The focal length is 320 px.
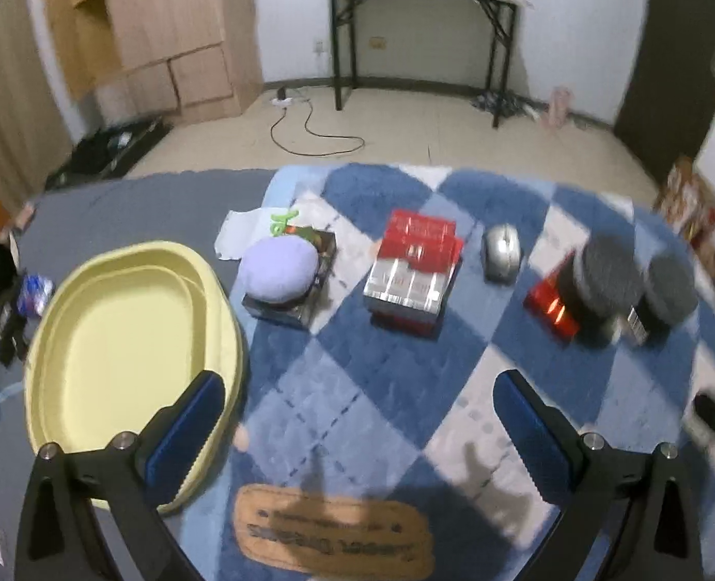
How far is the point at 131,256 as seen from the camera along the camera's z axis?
0.27 meters

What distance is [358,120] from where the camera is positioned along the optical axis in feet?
4.47

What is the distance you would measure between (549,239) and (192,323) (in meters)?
0.34

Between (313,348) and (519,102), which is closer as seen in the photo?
(313,348)

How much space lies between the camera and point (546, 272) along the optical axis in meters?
0.26

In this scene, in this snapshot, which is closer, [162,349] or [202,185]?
[162,349]

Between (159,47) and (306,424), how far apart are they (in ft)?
6.13

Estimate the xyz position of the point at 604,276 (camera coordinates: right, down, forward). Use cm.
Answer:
(17.5, -0.9, 17.8)

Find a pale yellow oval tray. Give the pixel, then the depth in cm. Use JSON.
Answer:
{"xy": [124, 335], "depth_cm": 25.1}

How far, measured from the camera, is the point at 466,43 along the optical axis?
4.270 feet

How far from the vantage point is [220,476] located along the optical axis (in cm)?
19.1

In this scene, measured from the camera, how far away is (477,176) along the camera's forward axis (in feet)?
1.08

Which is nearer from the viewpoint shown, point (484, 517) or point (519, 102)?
point (484, 517)

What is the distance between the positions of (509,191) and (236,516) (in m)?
0.40

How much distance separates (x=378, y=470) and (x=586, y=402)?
0.566 feet

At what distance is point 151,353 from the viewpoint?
0.24 meters

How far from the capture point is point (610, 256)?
18.3cm

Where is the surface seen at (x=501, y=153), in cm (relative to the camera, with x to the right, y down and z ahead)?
(64.1, -60.7, 122.6)
